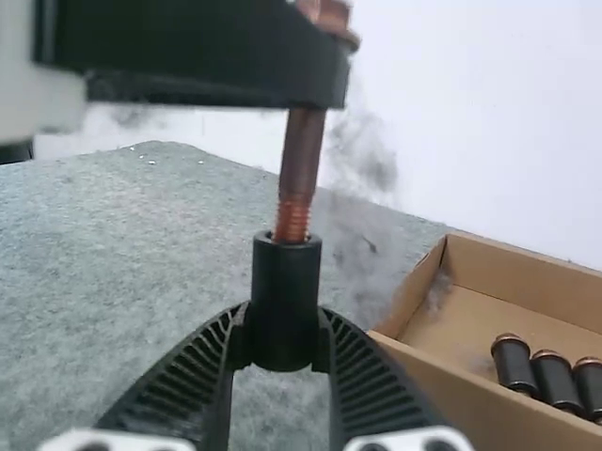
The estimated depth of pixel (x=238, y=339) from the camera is 113 millimetres.
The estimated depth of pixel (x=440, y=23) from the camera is 415 millimetres.
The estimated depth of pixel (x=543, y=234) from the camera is 416 millimetres.
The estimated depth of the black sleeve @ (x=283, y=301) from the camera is 113 millimetres.
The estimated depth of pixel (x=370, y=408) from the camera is 85 millimetres.
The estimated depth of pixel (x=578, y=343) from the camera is 291 millimetres.
